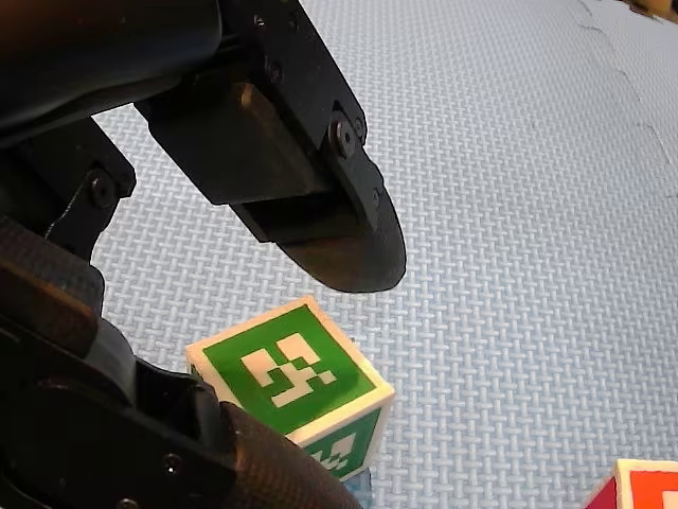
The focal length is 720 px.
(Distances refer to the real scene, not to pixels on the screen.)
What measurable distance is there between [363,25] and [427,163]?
11.4 cm

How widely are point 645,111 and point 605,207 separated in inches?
4.02

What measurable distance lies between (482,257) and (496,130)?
0.258ft

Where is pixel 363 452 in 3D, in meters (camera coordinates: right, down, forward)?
(0.014, 0.037, 0.157)

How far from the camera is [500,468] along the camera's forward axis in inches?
6.87

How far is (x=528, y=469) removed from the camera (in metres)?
0.175

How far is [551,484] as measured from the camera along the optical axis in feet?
0.564

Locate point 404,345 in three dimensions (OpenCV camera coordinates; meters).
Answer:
(0.029, 0.017, 0.200)

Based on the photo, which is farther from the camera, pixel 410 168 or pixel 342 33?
pixel 342 33

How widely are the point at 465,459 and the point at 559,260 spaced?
88mm

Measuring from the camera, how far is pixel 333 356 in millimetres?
147

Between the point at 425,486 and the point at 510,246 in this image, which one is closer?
the point at 425,486

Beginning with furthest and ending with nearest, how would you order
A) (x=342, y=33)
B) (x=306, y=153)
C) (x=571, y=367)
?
(x=342, y=33)
(x=571, y=367)
(x=306, y=153)

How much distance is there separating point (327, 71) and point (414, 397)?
0.320ft

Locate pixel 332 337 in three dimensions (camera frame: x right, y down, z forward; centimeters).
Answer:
(0.7, 1.1, 15.0)

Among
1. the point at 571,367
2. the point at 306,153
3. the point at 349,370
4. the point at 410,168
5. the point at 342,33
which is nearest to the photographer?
the point at 306,153

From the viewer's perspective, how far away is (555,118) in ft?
0.963

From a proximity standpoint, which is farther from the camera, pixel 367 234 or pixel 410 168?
pixel 410 168

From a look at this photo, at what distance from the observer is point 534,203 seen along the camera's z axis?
24.9 centimetres

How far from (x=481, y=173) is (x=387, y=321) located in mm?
84

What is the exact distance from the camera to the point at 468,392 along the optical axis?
191 mm

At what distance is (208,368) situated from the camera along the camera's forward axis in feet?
0.465

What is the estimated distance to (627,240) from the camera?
0.241 metres
